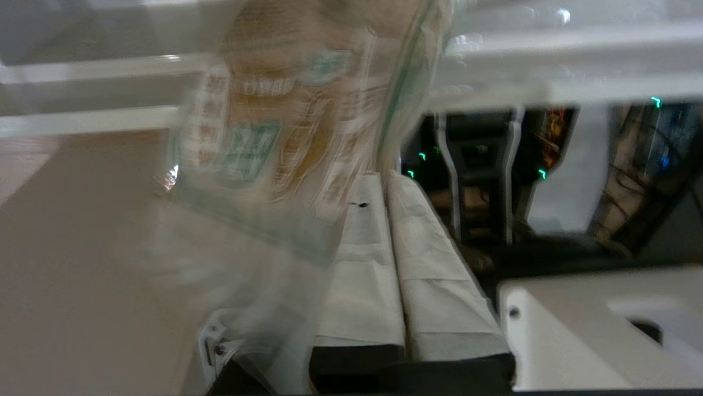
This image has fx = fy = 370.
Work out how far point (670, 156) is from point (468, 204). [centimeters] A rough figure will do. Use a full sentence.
A string stretched from point (670, 156) to point (468, 204) would measure 67 centimetres.
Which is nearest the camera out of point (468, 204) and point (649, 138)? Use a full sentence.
In the comparison between point (468, 204) and point (649, 138), the closer to the camera is point (468, 204).
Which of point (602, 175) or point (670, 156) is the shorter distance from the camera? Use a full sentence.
Of the two, point (602, 175) and point (670, 156), the one nearest the camera is point (602, 175).
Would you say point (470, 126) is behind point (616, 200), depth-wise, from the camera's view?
No.
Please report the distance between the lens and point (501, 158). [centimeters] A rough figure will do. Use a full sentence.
Point (501, 158) lies at roughly 78 centimetres from the camera.
